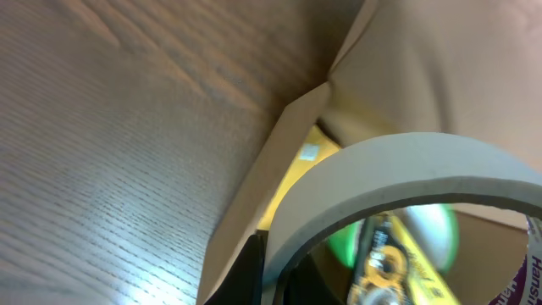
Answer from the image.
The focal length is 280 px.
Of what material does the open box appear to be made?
Cardboard

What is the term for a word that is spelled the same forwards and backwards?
Such a word is called a palindrome.

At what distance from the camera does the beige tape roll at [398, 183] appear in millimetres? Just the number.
61

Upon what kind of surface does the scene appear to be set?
The scene is set on a dark brown surface with a visible wood grain.

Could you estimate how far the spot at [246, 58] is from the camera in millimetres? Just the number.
224

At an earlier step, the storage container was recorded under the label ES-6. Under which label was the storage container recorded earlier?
The storage container was recorded under the label ES-6.

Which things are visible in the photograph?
A pale ring, an open box, green and yellow items, black gripper parts

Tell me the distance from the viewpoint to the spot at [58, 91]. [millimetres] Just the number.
200

